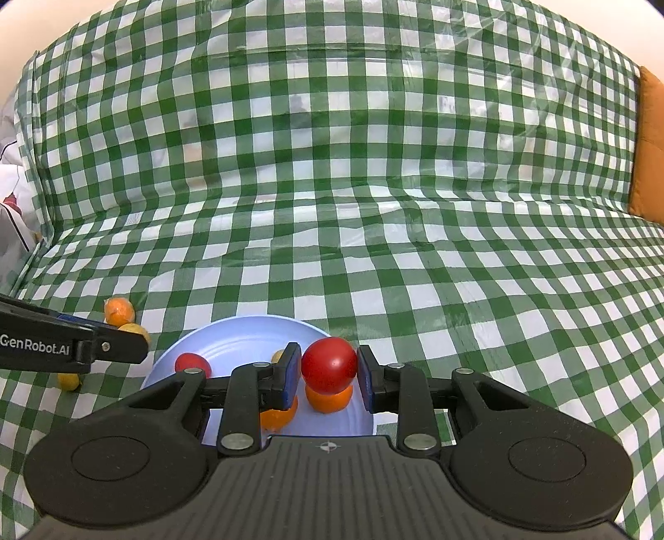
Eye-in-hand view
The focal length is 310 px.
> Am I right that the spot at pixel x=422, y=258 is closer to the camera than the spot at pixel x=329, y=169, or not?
Yes
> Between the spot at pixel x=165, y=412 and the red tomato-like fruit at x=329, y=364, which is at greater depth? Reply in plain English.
My answer is the red tomato-like fruit at x=329, y=364.
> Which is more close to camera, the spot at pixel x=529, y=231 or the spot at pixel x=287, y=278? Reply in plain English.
The spot at pixel x=287, y=278 is closer to the camera.
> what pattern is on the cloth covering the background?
green and white checks
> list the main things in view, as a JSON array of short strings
["black gripper", "red tomato-like fruit", "orange fruit", "small yellow fruit", "pale lavender-blue plate", "green and white checked cloth", "orange cushion", "black device with white lettering"]
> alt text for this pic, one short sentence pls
A black gripper holds a shiny red tomato-like fruit over a pale plate on a checked cloth.
